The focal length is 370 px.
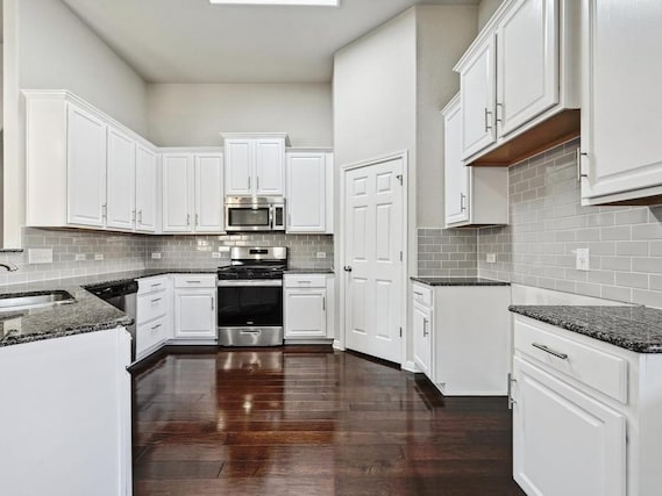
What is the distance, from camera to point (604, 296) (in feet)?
6.17

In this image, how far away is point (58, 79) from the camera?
311 centimetres

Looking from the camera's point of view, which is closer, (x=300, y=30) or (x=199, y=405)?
(x=199, y=405)

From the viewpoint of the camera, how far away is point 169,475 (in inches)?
73.4

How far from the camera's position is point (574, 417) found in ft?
4.19

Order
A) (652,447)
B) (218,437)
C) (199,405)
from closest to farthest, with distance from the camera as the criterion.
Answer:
(652,447) < (218,437) < (199,405)

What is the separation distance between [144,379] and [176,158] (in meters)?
2.63

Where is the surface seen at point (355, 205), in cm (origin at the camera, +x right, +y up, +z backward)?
(26, 47, -400)

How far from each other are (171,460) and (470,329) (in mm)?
2204

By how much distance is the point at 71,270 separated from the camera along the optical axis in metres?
3.24

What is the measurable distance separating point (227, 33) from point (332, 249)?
2745mm

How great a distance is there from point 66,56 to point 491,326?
170 inches

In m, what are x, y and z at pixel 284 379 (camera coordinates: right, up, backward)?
(-0.41, -1.15, -3.20)

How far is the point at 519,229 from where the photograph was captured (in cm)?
276

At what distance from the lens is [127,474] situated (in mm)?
1364

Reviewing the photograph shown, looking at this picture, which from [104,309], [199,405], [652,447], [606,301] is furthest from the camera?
[199,405]

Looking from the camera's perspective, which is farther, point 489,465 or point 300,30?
point 300,30

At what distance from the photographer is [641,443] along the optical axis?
3.40ft

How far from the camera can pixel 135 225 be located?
12.8 feet

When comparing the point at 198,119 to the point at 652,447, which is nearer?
the point at 652,447

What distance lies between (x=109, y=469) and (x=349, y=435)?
4.52ft

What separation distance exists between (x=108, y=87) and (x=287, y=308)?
316cm

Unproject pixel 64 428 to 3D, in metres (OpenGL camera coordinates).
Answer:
(-0.86, -0.58, -1.15)
